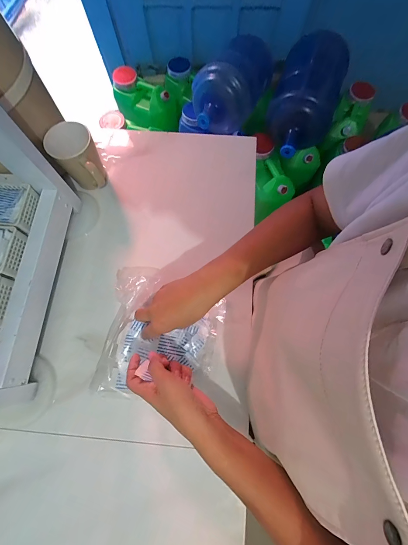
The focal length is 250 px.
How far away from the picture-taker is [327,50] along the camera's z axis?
103.3 centimetres

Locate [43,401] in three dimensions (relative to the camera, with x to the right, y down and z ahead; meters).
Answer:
(-0.255, 0.205, 0.399)

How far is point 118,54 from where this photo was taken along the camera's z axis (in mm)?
1316

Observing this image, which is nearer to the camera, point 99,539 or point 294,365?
point 294,365

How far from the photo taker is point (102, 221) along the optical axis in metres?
0.494

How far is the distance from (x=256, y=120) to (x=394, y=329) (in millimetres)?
1154

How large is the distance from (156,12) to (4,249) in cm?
142.2

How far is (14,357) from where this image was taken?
14.87 inches

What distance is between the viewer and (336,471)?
179 mm

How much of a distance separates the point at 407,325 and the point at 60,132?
544mm

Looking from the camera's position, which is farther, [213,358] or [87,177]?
[87,177]

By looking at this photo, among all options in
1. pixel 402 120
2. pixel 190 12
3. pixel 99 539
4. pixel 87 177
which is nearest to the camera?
pixel 99 539

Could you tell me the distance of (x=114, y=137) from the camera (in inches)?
21.38

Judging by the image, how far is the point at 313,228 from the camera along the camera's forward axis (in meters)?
0.353

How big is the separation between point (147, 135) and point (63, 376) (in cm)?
50.2

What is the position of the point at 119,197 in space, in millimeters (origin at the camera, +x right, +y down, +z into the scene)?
(-173, -154, 512)

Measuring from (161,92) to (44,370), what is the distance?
130.5cm

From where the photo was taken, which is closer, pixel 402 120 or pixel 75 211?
pixel 75 211

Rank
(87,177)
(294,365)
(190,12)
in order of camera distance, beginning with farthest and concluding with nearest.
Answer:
(190,12) → (87,177) → (294,365)

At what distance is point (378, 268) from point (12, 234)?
0.475 metres

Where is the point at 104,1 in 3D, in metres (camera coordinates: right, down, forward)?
(-0.449, -1.217, 1.128)

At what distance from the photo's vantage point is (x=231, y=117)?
105.8cm

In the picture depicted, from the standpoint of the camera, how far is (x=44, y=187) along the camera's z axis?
1.347ft
